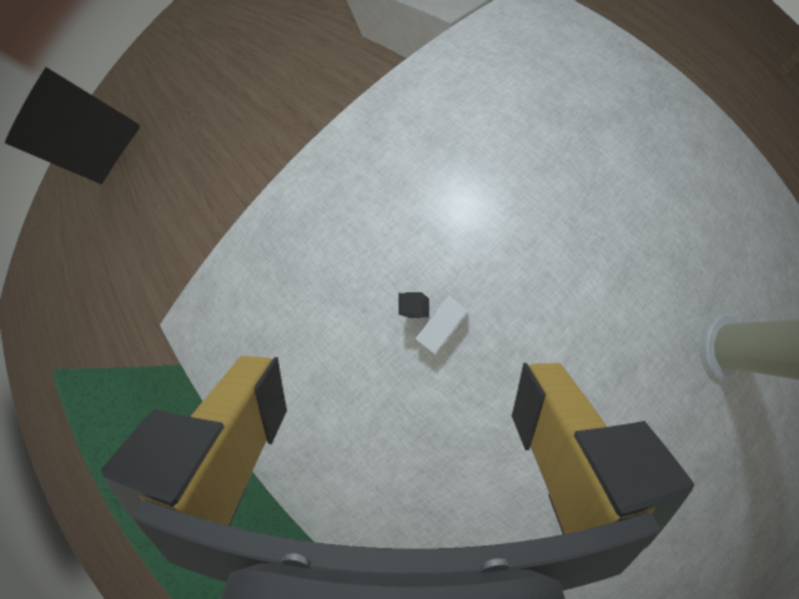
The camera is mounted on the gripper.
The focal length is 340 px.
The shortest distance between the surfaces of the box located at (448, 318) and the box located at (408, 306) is 0.7 centimeters.
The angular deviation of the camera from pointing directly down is 14°.
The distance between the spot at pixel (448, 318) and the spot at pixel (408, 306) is 4.8 centimeters.
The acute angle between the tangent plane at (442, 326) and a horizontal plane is 0°.
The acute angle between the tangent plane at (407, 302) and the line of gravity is 90°.
